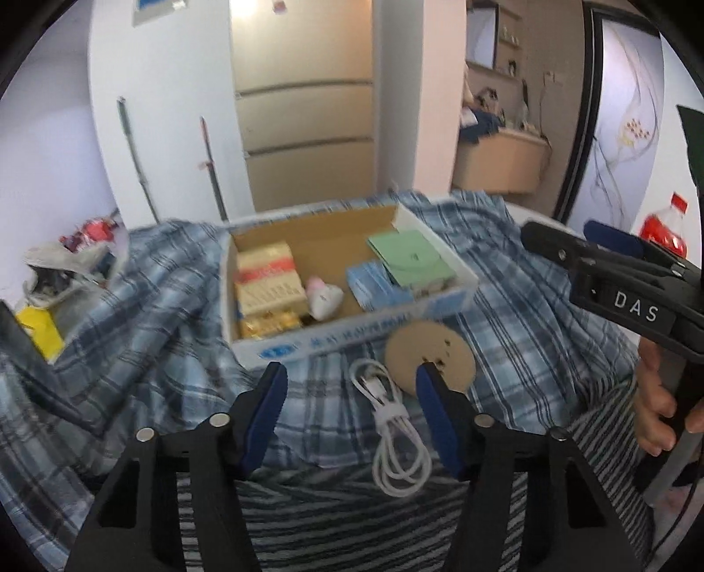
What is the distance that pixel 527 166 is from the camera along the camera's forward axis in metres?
1.311

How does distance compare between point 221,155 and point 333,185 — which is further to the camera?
point 221,155

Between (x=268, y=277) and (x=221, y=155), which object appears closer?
(x=268, y=277)

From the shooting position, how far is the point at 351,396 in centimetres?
20.6

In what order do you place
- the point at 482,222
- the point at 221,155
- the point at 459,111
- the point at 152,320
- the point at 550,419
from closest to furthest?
1. the point at 550,419
2. the point at 152,320
3. the point at 482,222
4. the point at 459,111
5. the point at 221,155

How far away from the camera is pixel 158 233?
0.327m

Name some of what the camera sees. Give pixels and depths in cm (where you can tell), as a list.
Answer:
- striped cloth (352,520): 11.9 cm
- coiled white cable (394,433)
- blue tissue pack (375,283): 26.5 cm

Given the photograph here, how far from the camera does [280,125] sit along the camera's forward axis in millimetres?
834

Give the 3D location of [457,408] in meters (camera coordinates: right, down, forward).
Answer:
(0.035, 0.037, 0.080)

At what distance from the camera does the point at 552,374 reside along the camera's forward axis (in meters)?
0.209

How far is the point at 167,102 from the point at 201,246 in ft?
4.343

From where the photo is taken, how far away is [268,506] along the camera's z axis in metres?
0.120

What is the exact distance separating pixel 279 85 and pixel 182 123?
737 mm

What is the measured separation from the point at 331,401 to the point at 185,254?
0.936 ft

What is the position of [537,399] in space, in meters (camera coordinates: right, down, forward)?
(0.167, 0.093, 0.188)

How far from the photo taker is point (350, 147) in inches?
37.99

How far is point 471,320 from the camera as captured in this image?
0.264 m

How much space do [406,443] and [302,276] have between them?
0.698 ft
